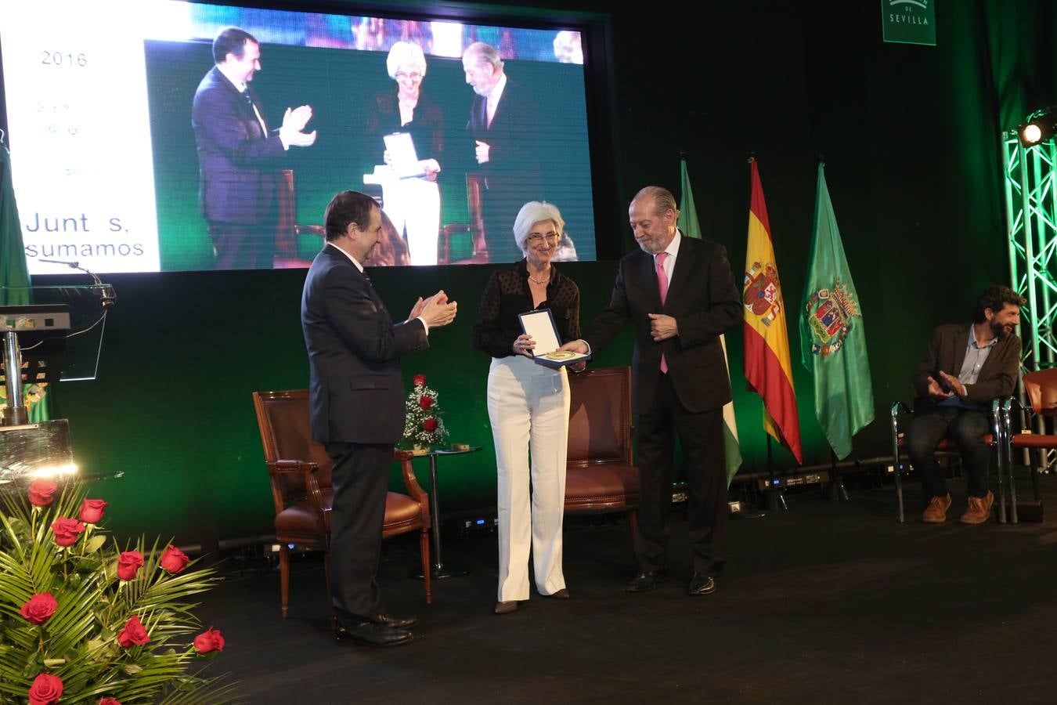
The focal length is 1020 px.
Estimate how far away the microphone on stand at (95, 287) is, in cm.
366.2
